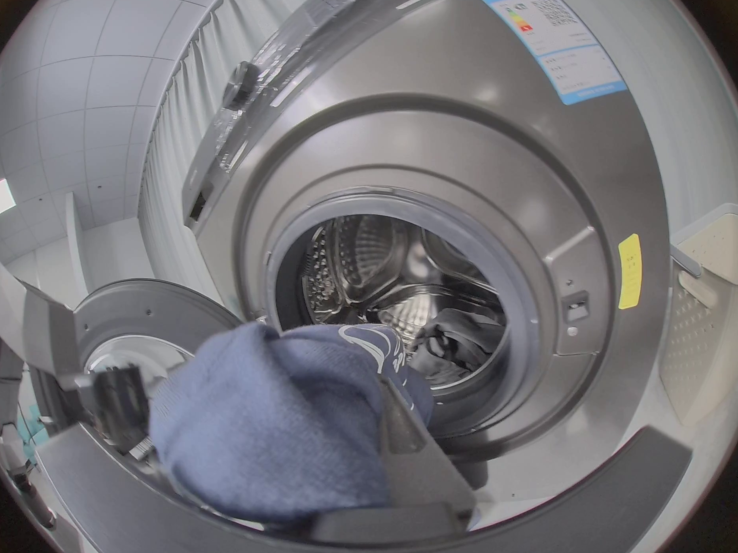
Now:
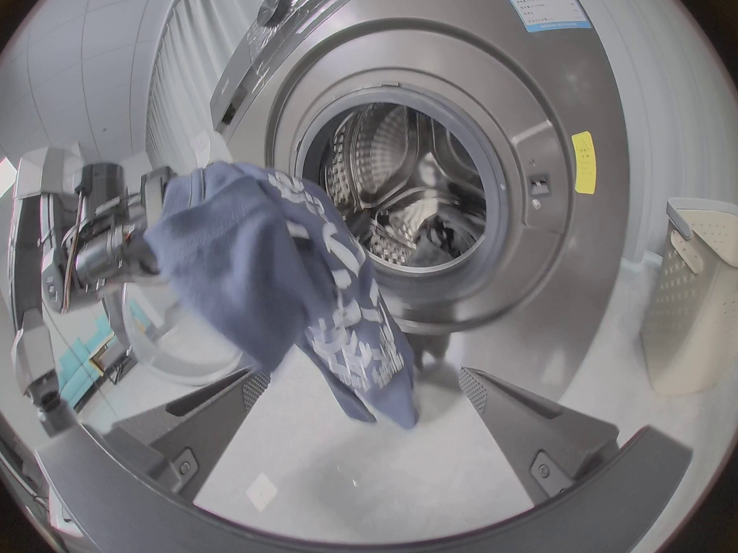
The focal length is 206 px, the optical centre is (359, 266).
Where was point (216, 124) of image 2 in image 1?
[185, 217]
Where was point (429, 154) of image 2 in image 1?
[419, 246]
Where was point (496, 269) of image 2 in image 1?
[521, 400]
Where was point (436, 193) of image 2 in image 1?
[428, 288]
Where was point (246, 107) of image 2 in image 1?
[212, 204]
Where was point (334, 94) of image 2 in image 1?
[308, 199]
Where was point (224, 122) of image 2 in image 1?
[192, 217]
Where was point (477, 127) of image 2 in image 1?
[501, 246]
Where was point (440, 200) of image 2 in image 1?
[432, 294]
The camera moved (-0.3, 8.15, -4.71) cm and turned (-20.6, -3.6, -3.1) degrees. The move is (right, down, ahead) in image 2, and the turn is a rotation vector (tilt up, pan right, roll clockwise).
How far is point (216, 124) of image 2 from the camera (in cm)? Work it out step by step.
In image 1: (185, 217)
Lens distortion: too large to triangulate
Estimated depth ≈ 32.3 cm
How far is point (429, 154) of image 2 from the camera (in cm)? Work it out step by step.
In image 1: (419, 246)
Lens distortion: too large to triangulate
Estimated depth ≈ 43.8 cm
